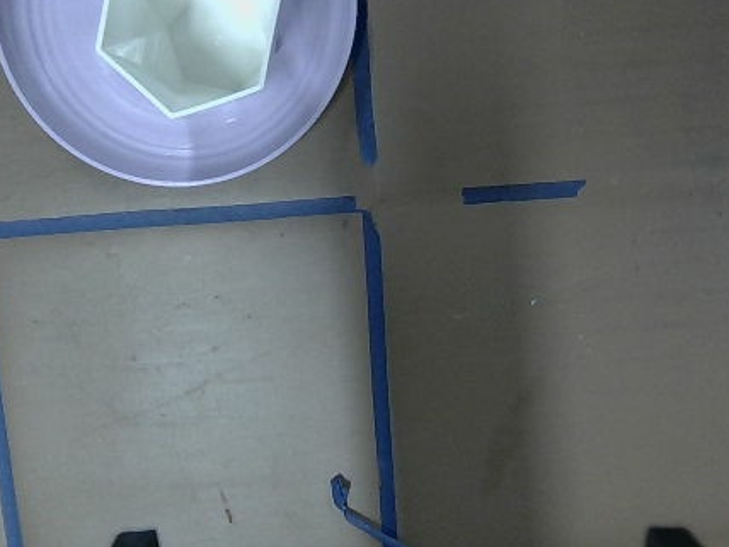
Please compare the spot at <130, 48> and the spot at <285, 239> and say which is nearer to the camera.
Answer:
The spot at <130, 48>
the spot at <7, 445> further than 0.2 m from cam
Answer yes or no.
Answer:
Yes
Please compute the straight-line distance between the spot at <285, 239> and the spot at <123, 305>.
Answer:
0.108 m
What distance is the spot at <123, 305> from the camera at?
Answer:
0.481 m
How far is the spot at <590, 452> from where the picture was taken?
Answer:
0.512 m
